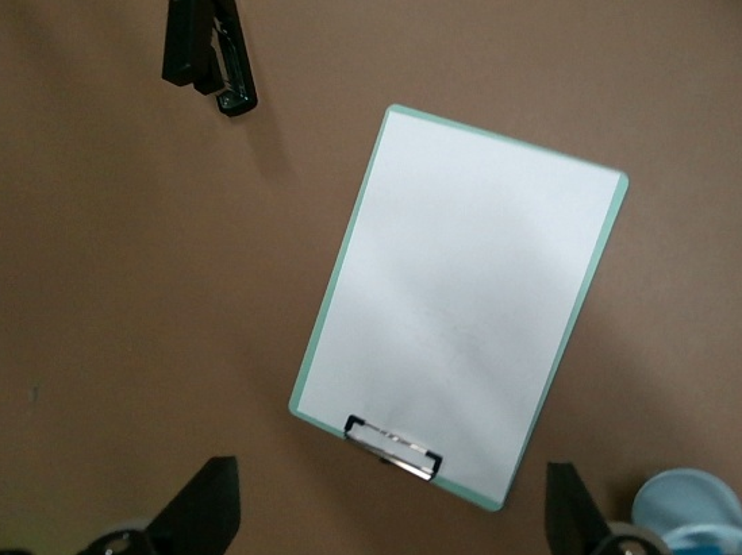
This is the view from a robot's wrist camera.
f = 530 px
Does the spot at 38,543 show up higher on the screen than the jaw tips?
no
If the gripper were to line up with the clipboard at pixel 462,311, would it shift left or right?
right
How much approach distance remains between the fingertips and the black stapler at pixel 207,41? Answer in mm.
328 mm
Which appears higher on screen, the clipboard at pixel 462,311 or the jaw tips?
the clipboard at pixel 462,311
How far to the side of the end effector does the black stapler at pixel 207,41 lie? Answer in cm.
18.5 cm to the left
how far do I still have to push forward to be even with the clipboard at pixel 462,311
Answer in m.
0.300 m
